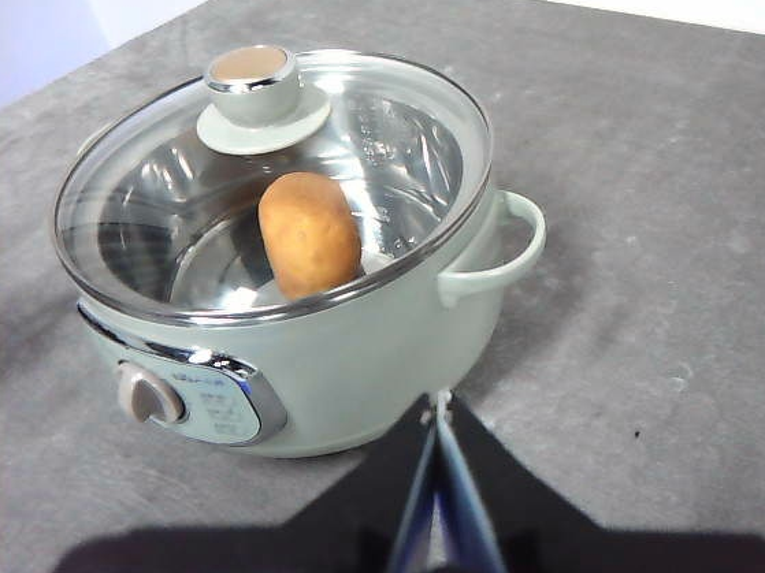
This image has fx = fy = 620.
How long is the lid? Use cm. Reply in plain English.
In real life, the lid is about 23 cm long.
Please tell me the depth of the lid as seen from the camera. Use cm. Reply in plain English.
From the viewpoint of this photo, the lid is 38 cm away.
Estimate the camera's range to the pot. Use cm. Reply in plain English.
Along the camera's viewing axis, the pot is 28 cm out.
